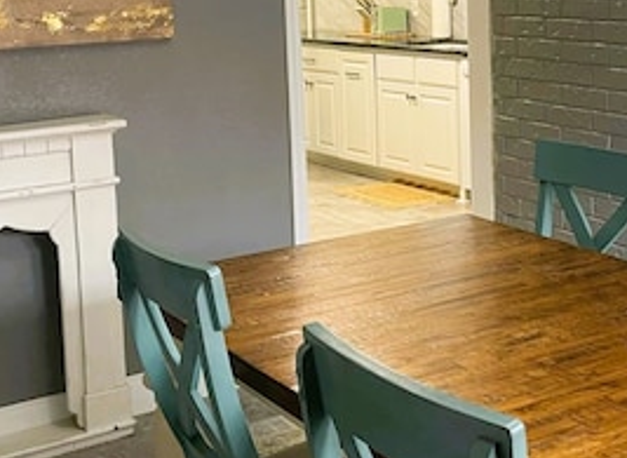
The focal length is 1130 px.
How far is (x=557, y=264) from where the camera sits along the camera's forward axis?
7.72ft

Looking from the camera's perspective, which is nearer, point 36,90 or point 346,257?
point 346,257

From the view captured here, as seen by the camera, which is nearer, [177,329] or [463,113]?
[177,329]

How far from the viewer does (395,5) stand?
7.29 meters

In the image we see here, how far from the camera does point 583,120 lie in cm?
383

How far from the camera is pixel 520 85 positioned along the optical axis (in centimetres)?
412

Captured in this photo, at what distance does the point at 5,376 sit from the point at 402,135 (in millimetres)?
3600

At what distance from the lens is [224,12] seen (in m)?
3.72

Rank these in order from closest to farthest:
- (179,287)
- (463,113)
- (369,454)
(369,454) → (179,287) → (463,113)

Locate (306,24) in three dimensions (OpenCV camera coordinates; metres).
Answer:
(-0.05, -1.50, 8.23)

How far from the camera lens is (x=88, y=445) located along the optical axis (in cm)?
356

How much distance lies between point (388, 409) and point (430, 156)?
5.33 m

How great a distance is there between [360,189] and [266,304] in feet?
15.8

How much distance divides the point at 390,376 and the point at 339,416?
5.6 inches

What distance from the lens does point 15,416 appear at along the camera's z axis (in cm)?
361

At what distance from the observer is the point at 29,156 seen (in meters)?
3.32

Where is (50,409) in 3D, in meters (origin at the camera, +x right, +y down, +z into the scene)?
(-0.80, 0.55, 3.66)

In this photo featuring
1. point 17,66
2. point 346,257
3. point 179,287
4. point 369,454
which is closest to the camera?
point 369,454

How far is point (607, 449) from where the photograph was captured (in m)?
1.46

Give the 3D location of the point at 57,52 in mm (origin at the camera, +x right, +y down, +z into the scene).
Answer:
(-764, -533, 3476)

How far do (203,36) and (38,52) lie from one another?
1.74ft

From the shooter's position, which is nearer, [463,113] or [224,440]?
[224,440]

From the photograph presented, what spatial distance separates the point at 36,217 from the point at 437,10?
412cm
